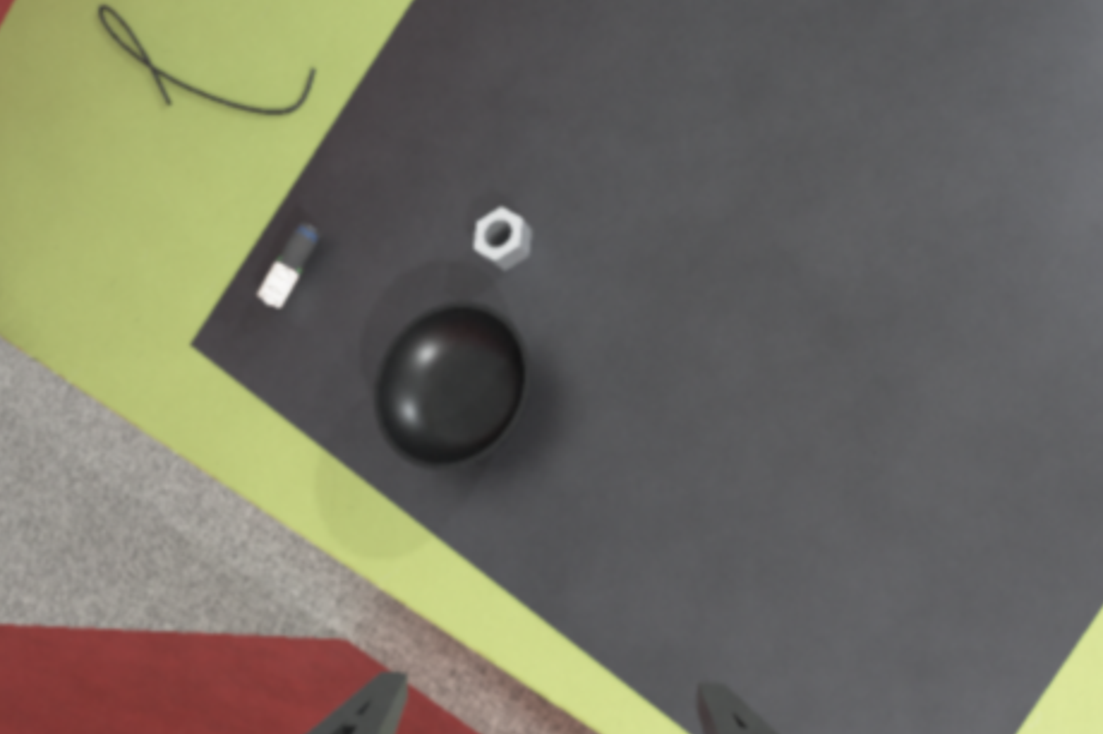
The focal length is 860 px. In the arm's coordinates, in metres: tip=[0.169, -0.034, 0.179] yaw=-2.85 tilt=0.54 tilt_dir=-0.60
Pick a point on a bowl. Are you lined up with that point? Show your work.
Bowl: pixel (451, 387)
Going straight down, the gripper lands at: (768, 672)
Error right in the image ≈ -0.160 m
Error up in the image ≈ 0.140 m
Image right, in the arm's axes = (cos(yaw), sin(yaw)) = (cos(-2.85), sin(-2.85)) = (-0.958, -0.287)
Image up, in the arm's axes = (-sin(yaw), cos(yaw)) = (0.287, -0.958)
Move = error right * image right + error up * image up = -0.160 * (-0.958, -0.287) + 0.140 * (0.287, -0.958) = (0.193, -0.088) m
Target = tip + move = (0.169, -0.034) + (0.193, -0.088) = (0.362, -0.122) m
Distance to move = sqrt(0.193^2 + (-0.088)^2) = 0.212 m
Lined up (within 0.02 m)? 0.212 >= 0.02, so no
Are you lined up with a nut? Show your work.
Nut: pixel (511, 248)
Going straight down, the gripper lands at: (768, 672)
Error right in the image ≈ -0.124 m
Error up in the image ≈ 0.209 m
Image right, in the arm's axes = (cos(yaw), sin(yaw)) = (cos(-2.85), sin(-2.85)) = (-0.958, -0.287)
Image up, in the arm's axes = (-sin(yaw), cos(yaw)) = (0.287, -0.958)
Move = error right * image right + error up * image up = -0.124 * (-0.958, -0.287) + 0.209 * (0.287, -0.958) = (0.179, -0.165) m
Target = tip + move = (0.169, -0.034) + (0.179, -0.165) = (0.348, -0.199) m
Distance to move = sqrt(0.179^2 + (-0.165)^2) = 0.243 m
Lined up (within 0.02 m)? 0.243 >= 0.02, so no
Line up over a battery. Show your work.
Battery: pixel (288, 265)
Going straight down, the gripper lands at: (768, 672)
Error right in the image ≈ -0.266 m
Error up in the image ≈ 0.221 m
Image right, in the arm's axes = (cos(yaw), sin(yaw)) = (cos(-2.85), sin(-2.85)) = (-0.958, -0.287)
Image up, in the arm's axes = (-sin(yaw), cos(yaw)) = (0.287, -0.958)
Move = error right * image right + error up * image up = -0.266 * (-0.958, -0.287) + 0.221 * (0.287, -0.958) = (0.318, -0.135) m
Target = tip + move = (0.169, -0.034) + (0.318, -0.135) = (0.487, -0.169) m
Distance to move = sqrt(0.318^2 + (-0.135)^2) = 0.345 m
Lined up to begin with (within 0.02 m)? 0.345 >= 0.02, so no
